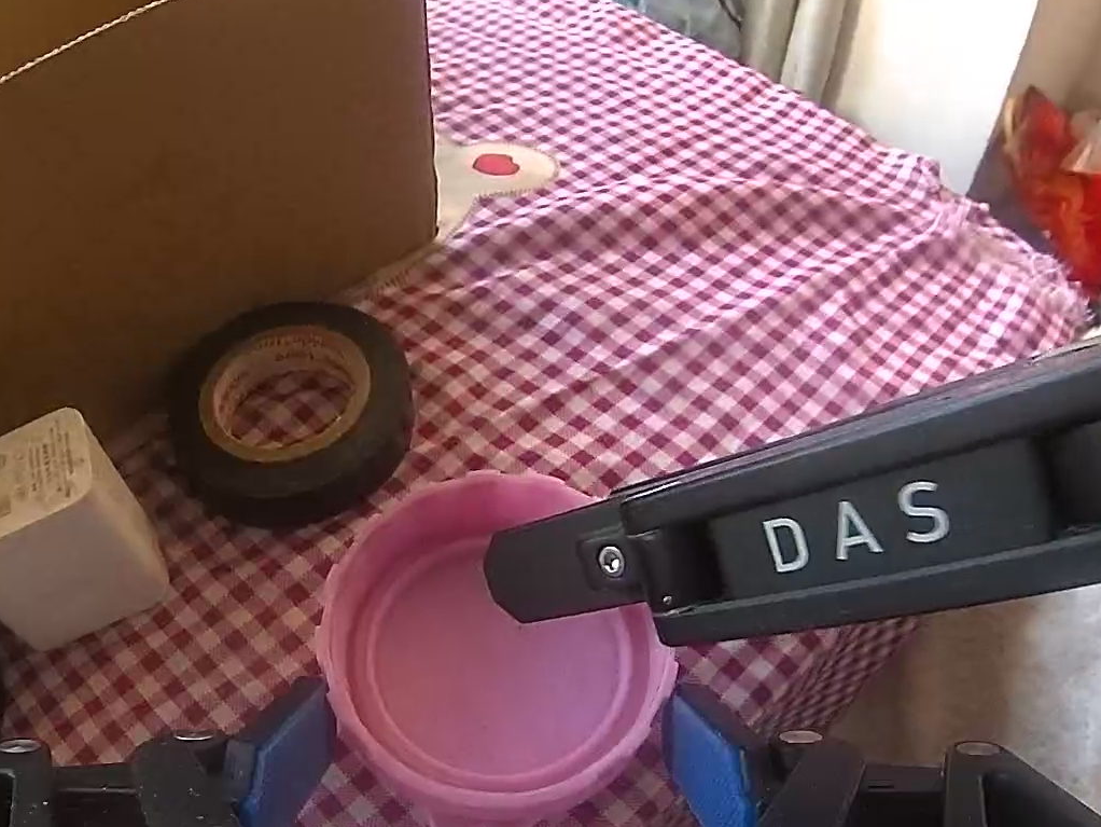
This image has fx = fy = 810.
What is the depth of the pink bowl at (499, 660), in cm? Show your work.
Physical size ≈ 6.2 cm
Edges: (387, 510), (592, 796)
Size in the image = √((592 - 387)² + (796 - 510)²) = 352 px
Depth = focal length × physical size / size in the image = 810 × 6.2 / 352 = 14.3 cm
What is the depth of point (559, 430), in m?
0.201
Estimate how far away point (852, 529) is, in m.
0.089
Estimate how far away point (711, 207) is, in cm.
24.4
